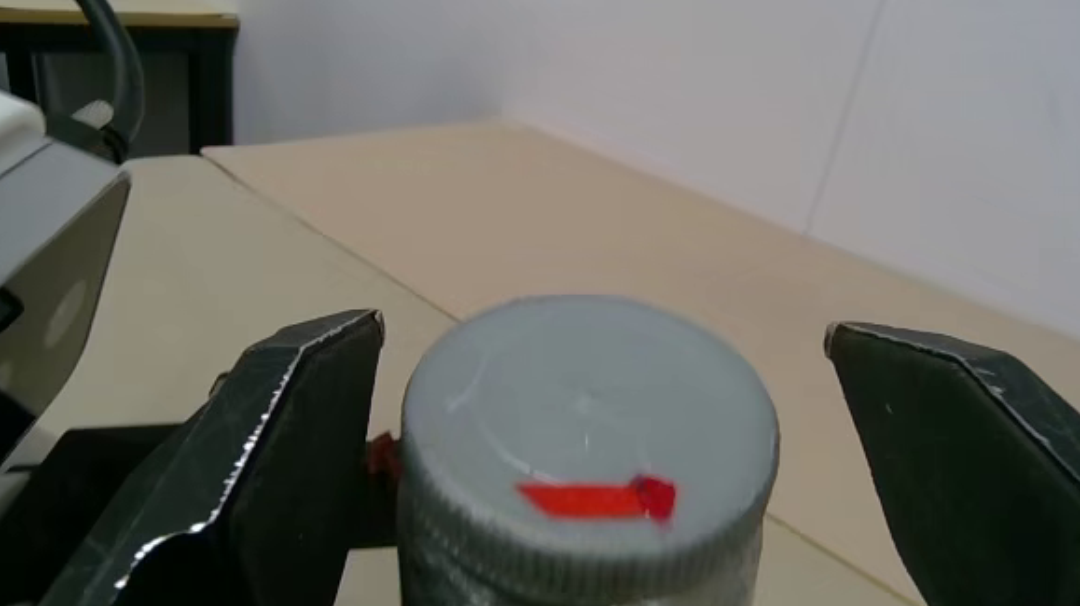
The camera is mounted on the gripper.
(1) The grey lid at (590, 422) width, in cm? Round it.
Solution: Around 4 centimetres
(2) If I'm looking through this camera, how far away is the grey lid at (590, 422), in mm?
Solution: Around 78 millimetres
